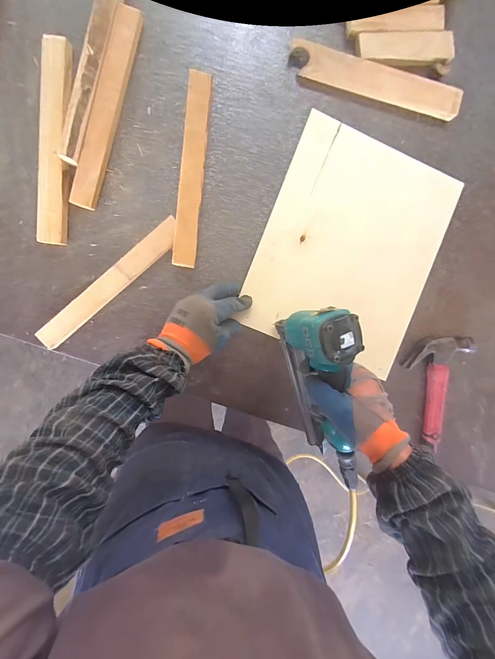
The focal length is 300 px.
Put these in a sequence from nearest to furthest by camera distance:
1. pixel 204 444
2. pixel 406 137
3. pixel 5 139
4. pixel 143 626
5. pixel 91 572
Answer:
pixel 143 626 → pixel 91 572 → pixel 5 139 → pixel 406 137 → pixel 204 444

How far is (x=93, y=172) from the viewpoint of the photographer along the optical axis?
0.454 metres

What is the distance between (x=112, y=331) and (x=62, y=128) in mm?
308

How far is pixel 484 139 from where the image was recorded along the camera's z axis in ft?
1.744

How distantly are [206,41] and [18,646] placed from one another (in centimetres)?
71.2

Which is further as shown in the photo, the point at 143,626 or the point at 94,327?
the point at 94,327

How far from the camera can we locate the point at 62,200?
455mm

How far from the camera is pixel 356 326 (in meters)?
0.340

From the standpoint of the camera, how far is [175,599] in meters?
0.246

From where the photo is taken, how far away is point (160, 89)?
46.4cm

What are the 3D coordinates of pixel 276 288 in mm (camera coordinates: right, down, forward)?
(48, -68, 498)

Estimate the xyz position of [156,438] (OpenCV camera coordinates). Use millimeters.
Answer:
(-199, 238, 658)

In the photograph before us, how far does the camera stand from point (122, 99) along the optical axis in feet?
1.483

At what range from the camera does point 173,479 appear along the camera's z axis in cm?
49.9

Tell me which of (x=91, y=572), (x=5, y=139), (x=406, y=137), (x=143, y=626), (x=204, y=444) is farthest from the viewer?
(x=204, y=444)

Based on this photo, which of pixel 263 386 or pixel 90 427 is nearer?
pixel 90 427

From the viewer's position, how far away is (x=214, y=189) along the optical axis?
0.487 meters

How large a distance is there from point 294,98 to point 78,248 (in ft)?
1.392

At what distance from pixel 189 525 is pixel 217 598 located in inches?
5.55

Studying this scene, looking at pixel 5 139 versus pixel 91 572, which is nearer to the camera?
pixel 91 572

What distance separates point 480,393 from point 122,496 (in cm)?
66.7

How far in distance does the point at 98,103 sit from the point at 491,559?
29.07 inches

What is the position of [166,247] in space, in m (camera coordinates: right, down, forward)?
(-0.129, -0.131, 0.482)
